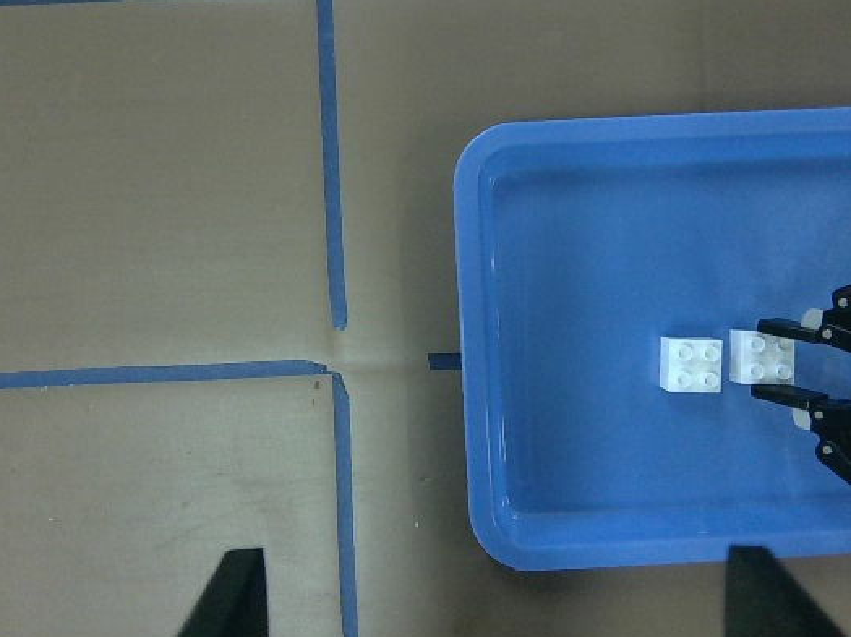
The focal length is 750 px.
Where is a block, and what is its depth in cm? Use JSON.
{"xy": [691, 359], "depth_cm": 45.4}
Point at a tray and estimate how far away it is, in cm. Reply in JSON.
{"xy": [611, 234], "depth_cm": 47.3}
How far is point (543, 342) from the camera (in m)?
0.474
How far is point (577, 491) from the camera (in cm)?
47.5
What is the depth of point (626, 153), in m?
0.462
